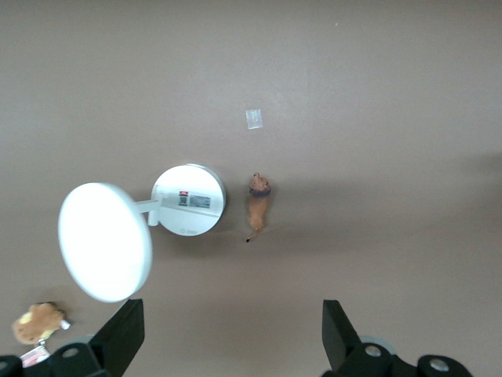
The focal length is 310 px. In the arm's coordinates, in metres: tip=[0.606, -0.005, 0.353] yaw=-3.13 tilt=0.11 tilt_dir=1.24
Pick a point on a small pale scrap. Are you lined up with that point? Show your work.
Small pale scrap: pixel (252, 118)
Spot straight below the gripper: (254, 195)
Gap right in the picture ~ -0.002 m
Gap up in the picture ~ 0.115 m
Picture right, in the arm's axes = (cos(yaw), sin(yaw)) = (cos(-3.13), sin(-3.13)) = (-1.000, -0.012)
Picture up, in the arm's axes = (-sin(yaw), cos(yaw)) = (0.012, -1.000)
Move = gap right * picture right + gap up * picture up = -0.002 * (-1.000, -0.012) + 0.115 * (0.012, -1.000) = (0.003, -0.115) m
New position = tip + move = (0.606, -0.005) + (0.003, -0.115) = (0.609, -0.120) m
Distance to move = sqrt(0.003**2 + (-0.115)**2) = 0.115 m
Lined up (within 0.02 m)? 0.115 >= 0.02, so no
